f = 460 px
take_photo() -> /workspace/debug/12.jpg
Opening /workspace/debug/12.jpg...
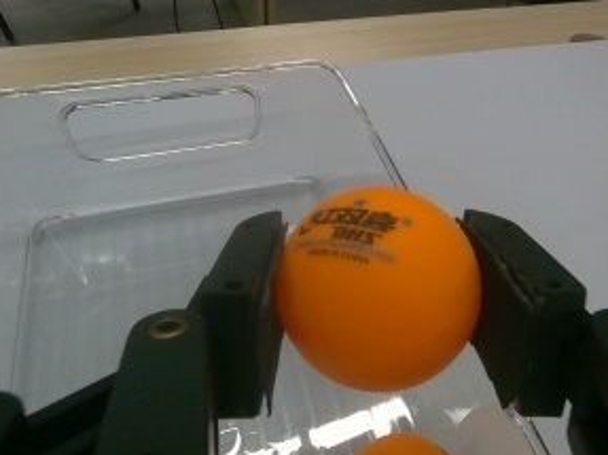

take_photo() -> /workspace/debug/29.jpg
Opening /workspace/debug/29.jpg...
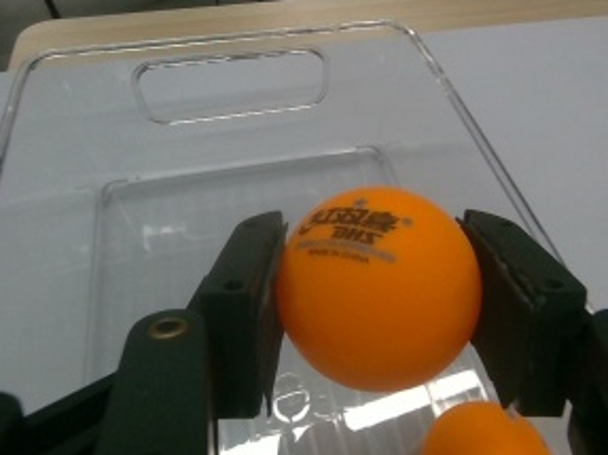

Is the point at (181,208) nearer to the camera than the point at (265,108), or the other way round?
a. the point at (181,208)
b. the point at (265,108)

a

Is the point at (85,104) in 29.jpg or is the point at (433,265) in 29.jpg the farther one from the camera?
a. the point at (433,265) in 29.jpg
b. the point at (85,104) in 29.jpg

b

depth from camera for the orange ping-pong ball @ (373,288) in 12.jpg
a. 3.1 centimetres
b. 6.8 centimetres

b

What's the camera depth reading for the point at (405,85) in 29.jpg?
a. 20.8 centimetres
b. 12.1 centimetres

a

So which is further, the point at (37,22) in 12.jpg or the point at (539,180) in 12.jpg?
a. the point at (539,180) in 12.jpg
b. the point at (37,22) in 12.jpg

b

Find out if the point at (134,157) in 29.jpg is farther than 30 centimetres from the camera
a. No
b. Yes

a

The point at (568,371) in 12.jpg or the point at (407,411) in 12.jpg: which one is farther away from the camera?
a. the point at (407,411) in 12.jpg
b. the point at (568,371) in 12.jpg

a

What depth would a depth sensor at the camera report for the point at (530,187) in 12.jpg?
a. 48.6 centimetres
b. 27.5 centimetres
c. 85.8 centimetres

b

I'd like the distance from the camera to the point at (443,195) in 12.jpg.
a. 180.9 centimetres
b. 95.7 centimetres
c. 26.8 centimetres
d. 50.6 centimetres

c

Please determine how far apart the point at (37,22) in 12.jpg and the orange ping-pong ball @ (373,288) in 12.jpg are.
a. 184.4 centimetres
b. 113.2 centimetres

a

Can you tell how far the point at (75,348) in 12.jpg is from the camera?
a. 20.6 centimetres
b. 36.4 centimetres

a

